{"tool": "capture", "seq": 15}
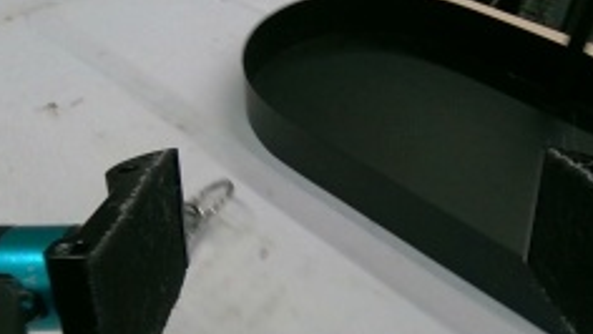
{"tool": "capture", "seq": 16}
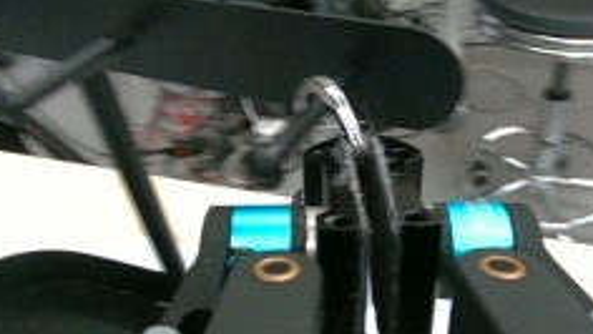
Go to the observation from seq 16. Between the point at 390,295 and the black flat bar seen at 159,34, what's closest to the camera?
point at 390,295
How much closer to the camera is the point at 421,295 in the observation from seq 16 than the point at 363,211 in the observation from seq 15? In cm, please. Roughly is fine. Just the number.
16
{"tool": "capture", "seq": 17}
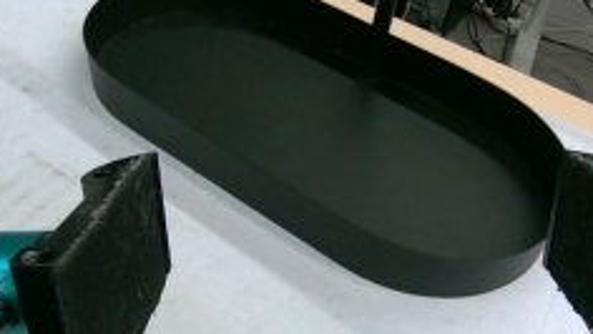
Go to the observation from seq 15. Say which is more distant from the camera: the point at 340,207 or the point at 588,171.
point at 340,207
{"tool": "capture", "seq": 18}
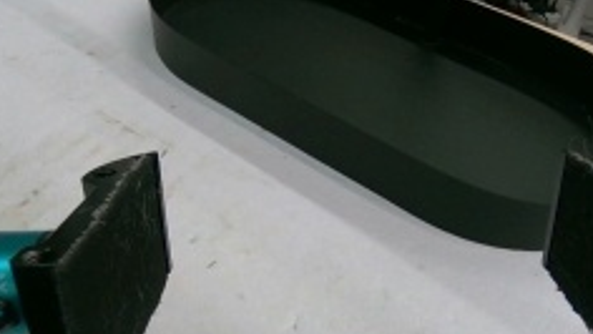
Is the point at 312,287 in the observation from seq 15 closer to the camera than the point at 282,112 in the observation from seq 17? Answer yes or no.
yes
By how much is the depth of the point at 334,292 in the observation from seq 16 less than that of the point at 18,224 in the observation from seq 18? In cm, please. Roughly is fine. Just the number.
14
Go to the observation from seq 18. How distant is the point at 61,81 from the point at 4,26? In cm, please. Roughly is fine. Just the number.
7
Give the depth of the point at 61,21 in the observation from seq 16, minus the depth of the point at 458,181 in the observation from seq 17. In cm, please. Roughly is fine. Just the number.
-14
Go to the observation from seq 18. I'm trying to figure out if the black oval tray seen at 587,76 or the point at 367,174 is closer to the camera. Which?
point at 367,174
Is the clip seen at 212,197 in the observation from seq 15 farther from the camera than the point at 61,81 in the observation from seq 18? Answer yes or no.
no
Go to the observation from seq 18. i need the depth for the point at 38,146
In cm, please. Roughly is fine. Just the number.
26
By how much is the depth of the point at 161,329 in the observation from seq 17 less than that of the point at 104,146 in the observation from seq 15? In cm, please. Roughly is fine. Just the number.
6
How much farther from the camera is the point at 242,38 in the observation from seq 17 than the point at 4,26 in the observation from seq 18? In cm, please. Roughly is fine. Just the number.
5
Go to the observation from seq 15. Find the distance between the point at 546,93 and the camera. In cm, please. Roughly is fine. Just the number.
31
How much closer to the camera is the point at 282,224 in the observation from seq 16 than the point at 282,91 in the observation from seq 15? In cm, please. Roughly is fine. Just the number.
22
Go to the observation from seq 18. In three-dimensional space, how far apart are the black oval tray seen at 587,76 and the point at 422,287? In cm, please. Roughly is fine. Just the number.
18
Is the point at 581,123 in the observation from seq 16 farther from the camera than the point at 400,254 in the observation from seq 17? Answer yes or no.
yes
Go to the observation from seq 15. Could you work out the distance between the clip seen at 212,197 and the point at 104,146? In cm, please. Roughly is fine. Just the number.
7
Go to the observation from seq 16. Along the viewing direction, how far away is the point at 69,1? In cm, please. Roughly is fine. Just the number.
16
